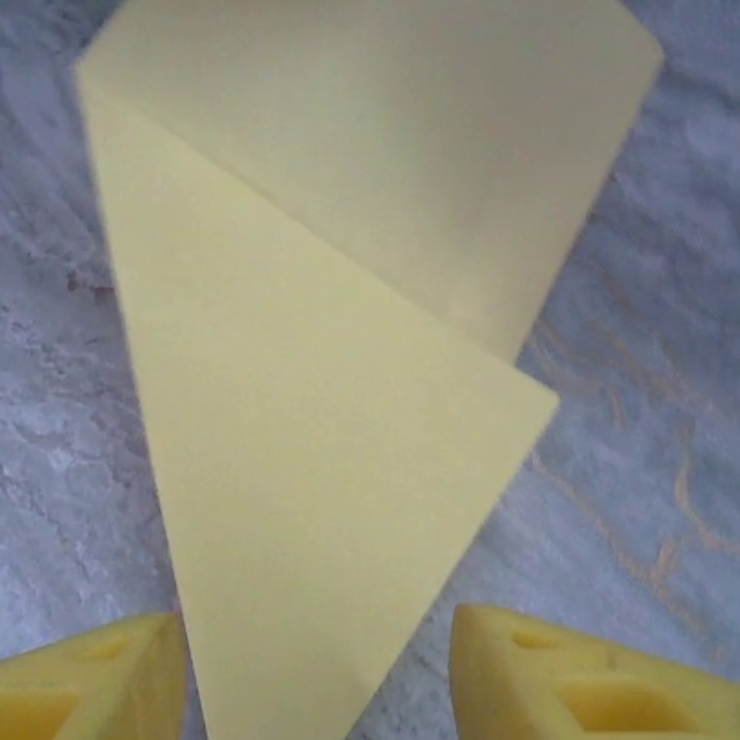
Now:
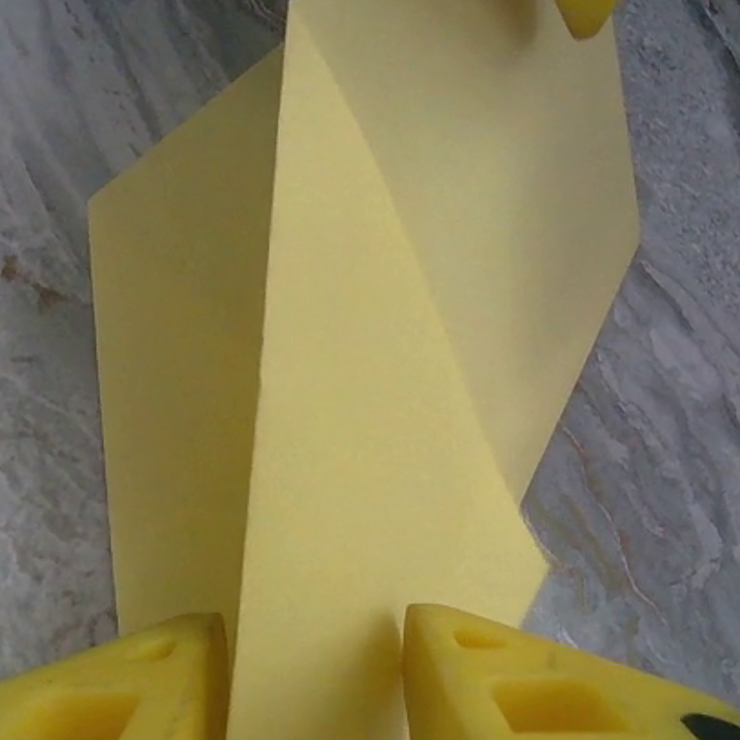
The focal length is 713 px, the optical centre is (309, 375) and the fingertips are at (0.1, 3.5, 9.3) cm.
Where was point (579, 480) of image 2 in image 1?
[603, 303]
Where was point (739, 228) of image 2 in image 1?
out of view
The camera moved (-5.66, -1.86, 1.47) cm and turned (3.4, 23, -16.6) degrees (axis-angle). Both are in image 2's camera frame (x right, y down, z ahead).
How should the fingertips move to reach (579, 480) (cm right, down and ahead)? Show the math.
Same point in image 1: (603, 303)
Lens distortion: small
With the camera's turn undone = (603, 303) rotated by (-3.4, -23, 16.6) degrees = (307, 390)
Disparity in x = 307 - 579 = -272 px
Pixels from centre = 307 - 309 = -2 px
Depth = (focal length · move right - pixels from centre · move ahead) / disparity = (713 · (-5.66) - (-2) · 1.47) / (-272) = (-4035.58 - (-2.94)) / (-272) = -4032.64 / (-272) = 14.8 cm
Right of the camera = (x - centre x) · depth / focal length = (579 - 309) · 14.8 / 713 = 5.6 cm
Down from the camera = (y - centre y) · depth / focal length = (480 - 375) · 14.8 / 713 = 2.2 cm
Offset = (right, down, depth) - fingertips = (5.6, 2.2, 14.8) - (0.1, 3.5, 9.3) = (5.5, -1.3, 5.5) cm
Would the fingertips close on that exact spot? no
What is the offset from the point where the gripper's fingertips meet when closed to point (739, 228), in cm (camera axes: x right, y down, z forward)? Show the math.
Same point in image 1: out of view, so can't triangulate
Estimated depth ≈ 20.7 cm
Right of the camera = (x - centre x) · depth / focal length = (739 - 309) · 20.7 / 713 = 12.5 cm
Down from the camera = (y - centre y) · depth / focal length = (228 - 375) · 20.7 / 713 = -4.3 cm
Offset = (right, down, depth) - fingertips = (12.5, -4.3, 20.7) - (0.1, 3.5, 9.3) = (12.4, -7.8, 11.4) cm
Would the fingertips close on that exact spot? no
